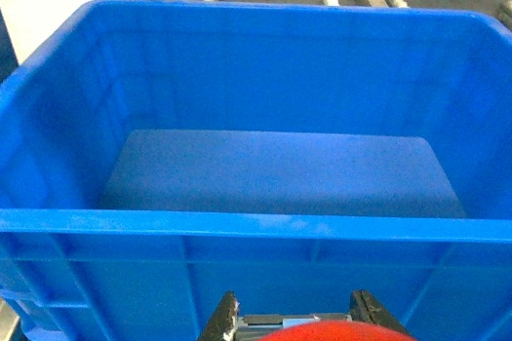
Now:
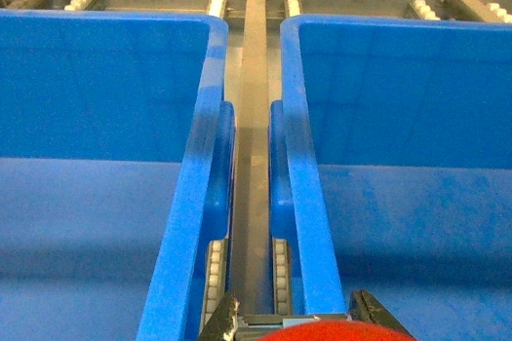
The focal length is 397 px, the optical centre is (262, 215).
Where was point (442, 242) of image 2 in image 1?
out of view
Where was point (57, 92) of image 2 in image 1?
[324, 74]
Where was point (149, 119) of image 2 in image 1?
[389, 97]
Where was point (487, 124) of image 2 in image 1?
out of view
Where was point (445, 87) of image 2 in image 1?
out of view
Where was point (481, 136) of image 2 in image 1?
out of view
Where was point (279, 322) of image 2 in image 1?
on the gripper
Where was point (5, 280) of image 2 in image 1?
hidden
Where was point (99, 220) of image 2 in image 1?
[352, 180]
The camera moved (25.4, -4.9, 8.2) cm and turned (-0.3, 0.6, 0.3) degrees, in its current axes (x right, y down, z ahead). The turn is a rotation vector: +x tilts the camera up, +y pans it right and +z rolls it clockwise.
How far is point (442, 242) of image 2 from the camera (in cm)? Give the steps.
Match in image 1: out of view, so can't triangulate
Depth by eye ≈ 37.8 cm
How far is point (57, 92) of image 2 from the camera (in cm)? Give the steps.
Match in image 1: (324, 74)
Lens distortion: small
With the camera's turn undone = (324, 74) rotated by (0.3, -0.6, -0.3) degrees = (319, 72)
Disparity in x = 319 - 57 = 262 px
Pixels from centre = 319 - 262 = 57 px
Depth = (focal length * move right - pixels from centre * move ahead) / disparity = (397 * 25.4 - 57 * 8.2) / 262 = (10083.8 - 467.4) / 262 = 9616.4 / 262 = 36.7 cm
